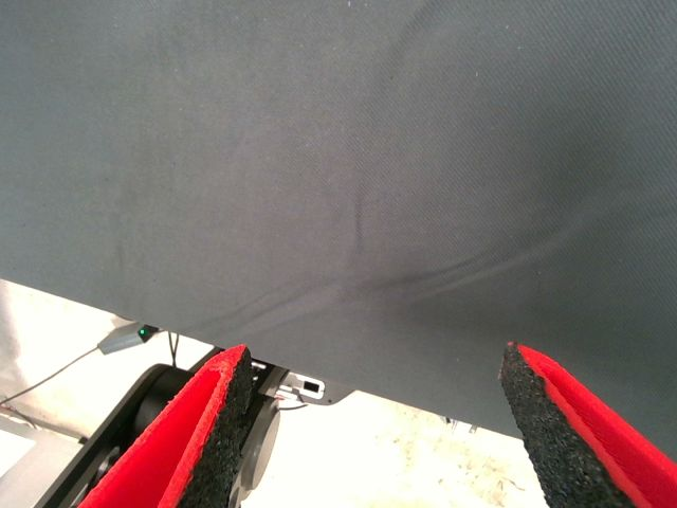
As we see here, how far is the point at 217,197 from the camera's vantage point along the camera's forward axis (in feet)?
0.585

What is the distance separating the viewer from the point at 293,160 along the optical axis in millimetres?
164

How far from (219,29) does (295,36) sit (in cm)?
2.9

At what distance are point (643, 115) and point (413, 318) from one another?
0.366 feet

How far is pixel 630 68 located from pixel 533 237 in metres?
0.062

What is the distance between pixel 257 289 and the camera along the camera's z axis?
0.195 m

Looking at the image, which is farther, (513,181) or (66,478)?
(66,478)

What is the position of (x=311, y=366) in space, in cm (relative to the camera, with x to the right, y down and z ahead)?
(-1.5, 5.4, 20.8)

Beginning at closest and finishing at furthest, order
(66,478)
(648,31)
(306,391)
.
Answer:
1. (648,31)
2. (66,478)
3. (306,391)

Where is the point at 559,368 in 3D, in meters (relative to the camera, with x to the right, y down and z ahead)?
(0.046, 0.022, 0.085)

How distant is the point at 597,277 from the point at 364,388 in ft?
0.382

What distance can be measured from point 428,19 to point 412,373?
148 millimetres

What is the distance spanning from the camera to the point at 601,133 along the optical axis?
13.7 centimetres

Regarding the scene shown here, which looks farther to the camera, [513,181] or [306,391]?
[306,391]

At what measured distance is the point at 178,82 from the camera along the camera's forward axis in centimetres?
16.0

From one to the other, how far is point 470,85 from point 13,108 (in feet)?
0.642

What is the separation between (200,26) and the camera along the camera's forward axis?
0.488 ft

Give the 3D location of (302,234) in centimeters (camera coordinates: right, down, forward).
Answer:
(-1.7, -1.2, 17.7)

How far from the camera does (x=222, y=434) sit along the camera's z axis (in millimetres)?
77

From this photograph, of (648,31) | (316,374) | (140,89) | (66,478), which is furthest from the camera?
(66,478)

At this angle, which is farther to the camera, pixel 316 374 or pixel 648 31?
pixel 316 374

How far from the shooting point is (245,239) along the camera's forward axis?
0.606ft

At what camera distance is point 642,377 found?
0.170 meters
